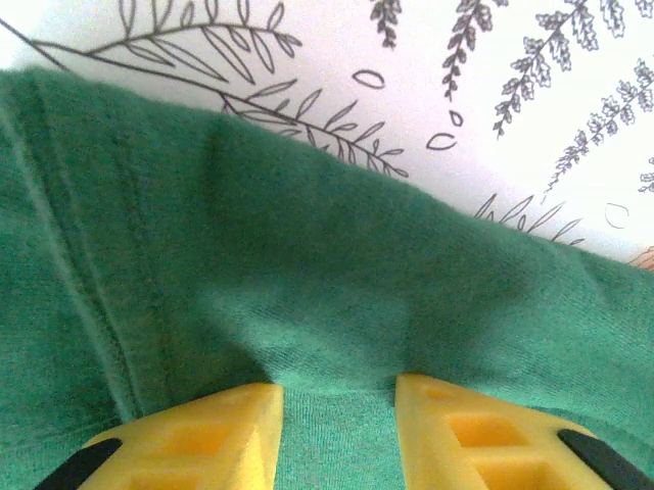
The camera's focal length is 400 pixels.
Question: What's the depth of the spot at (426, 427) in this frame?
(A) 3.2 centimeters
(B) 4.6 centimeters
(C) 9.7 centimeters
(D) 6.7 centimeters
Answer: D

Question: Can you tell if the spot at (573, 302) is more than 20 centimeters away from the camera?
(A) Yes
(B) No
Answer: B

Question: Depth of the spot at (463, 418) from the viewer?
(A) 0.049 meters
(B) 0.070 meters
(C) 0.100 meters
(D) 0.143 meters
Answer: B

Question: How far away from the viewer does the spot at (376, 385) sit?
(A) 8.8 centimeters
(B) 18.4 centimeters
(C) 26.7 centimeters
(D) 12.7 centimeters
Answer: A

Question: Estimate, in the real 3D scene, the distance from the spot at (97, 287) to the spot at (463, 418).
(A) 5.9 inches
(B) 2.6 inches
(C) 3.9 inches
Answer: B

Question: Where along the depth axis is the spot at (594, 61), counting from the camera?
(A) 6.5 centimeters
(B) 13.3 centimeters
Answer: A

